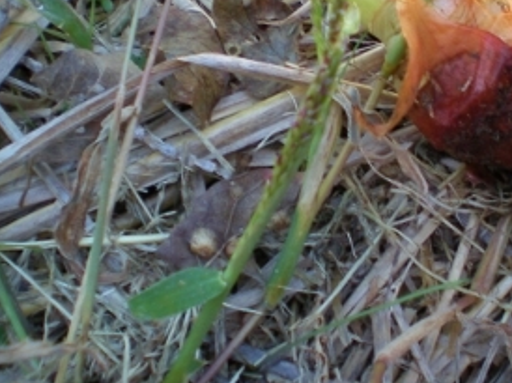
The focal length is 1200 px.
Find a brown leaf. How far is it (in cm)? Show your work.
Location: (215, 221)
Opposite edges: (169, 264), (270, 172)
Span in pixels = √((270 - 169)² + (264 - 172)²) = 137 px
Real span ≈ 2.8 cm
Distance from the camera = focal length × real span / span in pixels = 1200 × 2.8 / 137 = 24.5 cm
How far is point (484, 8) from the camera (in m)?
0.24
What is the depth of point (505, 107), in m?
0.24
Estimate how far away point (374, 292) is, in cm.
24.3
